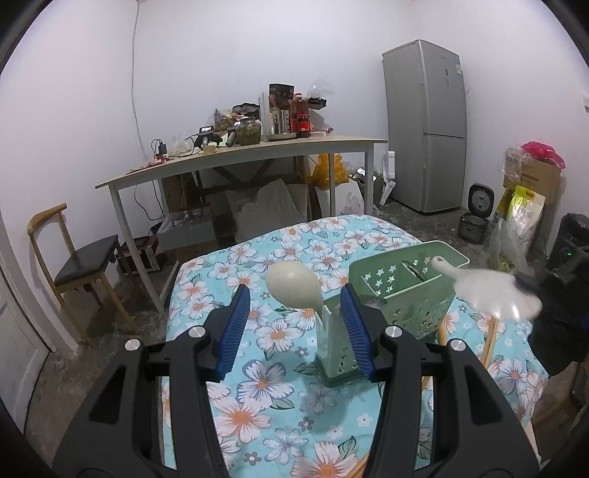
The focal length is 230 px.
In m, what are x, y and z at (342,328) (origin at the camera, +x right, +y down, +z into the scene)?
(0.040, 0.083, 0.183)

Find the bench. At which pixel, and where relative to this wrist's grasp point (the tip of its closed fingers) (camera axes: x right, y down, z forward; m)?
[265,382], offset (-0.038, 0.154, 0.109)

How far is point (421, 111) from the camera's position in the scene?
1.51 meters

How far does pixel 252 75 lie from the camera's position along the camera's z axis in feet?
5.46

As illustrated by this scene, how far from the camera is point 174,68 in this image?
1.47m

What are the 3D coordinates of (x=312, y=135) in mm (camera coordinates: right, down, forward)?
(101, -594, 1271)

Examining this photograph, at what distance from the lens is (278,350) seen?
287mm

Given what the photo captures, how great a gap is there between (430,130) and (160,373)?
2095 mm

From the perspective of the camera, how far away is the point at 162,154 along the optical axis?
46.93 inches

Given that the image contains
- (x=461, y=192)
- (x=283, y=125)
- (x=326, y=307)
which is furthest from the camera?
(x=461, y=192)

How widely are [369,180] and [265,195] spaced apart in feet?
2.35

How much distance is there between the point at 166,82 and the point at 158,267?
169.2 cm

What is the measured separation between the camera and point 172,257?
4.967 ft

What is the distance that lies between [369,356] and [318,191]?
1.72 metres

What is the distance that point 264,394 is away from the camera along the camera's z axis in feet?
0.73

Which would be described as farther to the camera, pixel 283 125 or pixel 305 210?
pixel 305 210

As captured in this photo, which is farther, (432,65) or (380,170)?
(380,170)

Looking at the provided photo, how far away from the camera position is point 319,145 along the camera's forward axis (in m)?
0.79
